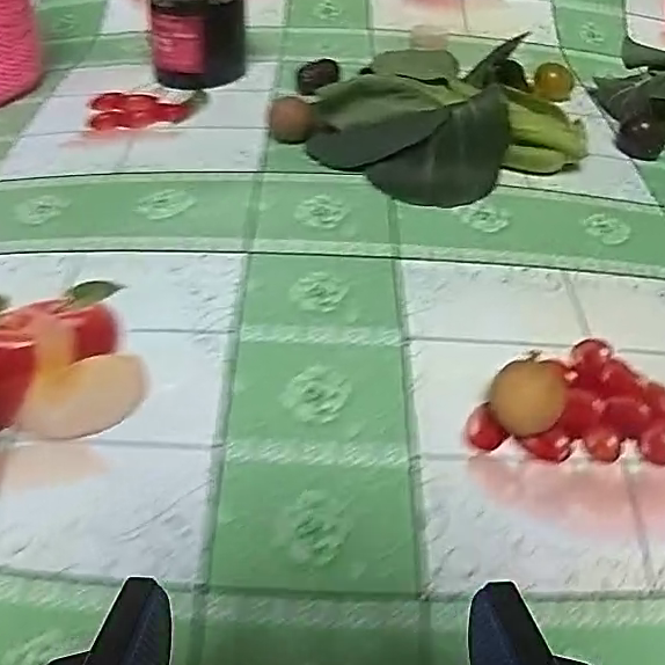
In a camera frame with z pointing forward, is the z-offset from the dark jar to the small brown round fruit seen at [531, 394] negative or positive?
[A] negative
[B] positive

A

With zero at the image's left edge, would a horizontal ruler reading at the small brown round fruit seen at [531, 394] exceed one at the dark jar?
[A] yes
[B] no

A

If the camera may only move in a straight line, which of the dark jar or the small brown round fruit seen at [531, 394] is the shorter trip to bump?
[A] the dark jar
[B] the small brown round fruit

B

If each object's y is its pixel distance from the top edge of the image, which is nearer zero, the small brown round fruit seen at [531, 394] or the dark jar?
[A] the small brown round fruit
[B] the dark jar

B

Facing the camera, which way do I nudge the small brown round fruit seen at [531, 394] so it gets nearer the dark jar, my left or right?
[A] right
[B] left

A

